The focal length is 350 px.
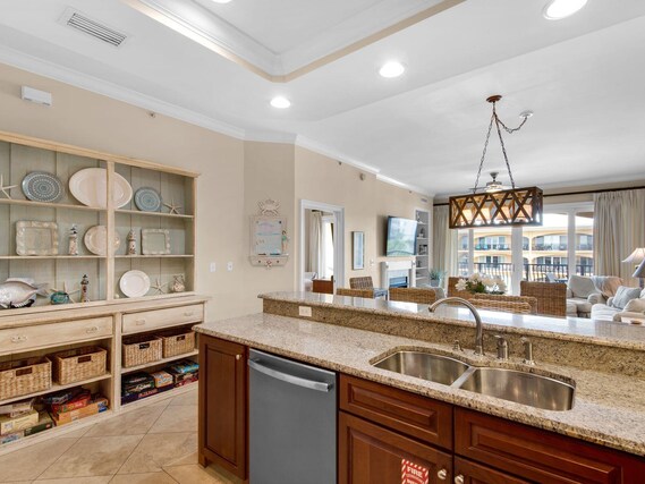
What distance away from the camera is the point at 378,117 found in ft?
12.3

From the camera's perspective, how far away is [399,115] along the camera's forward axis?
12.0 feet

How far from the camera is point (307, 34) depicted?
2437mm

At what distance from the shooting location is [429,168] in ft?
19.4

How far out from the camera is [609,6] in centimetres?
181

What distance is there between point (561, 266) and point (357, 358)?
7.32 meters

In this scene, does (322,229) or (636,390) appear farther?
(322,229)

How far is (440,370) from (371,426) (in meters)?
0.48

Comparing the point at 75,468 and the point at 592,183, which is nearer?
the point at 75,468

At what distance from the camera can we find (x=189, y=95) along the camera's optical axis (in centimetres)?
316

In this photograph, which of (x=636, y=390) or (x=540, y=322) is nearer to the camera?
(x=636, y=390)

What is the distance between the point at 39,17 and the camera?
2.07m

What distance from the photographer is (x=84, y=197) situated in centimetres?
287

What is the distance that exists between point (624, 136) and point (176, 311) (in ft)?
17.9

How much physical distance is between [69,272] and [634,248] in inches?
329

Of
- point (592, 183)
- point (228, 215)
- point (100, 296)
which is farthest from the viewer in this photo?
point (592, 183)

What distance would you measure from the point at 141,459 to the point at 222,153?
2948mm

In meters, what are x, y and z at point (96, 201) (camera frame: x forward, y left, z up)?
(2.93, 1.88, 0.34)

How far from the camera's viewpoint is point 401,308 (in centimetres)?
209

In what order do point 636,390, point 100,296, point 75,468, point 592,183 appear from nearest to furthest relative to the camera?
point 636,390 < point 75,468 < point 100,296 < point 592,183

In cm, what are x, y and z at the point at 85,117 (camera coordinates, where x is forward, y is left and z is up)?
(293, 197, 104)

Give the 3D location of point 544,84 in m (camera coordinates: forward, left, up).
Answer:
(2.94, -1.89, 1.34)

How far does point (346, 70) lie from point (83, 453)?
3.21 m
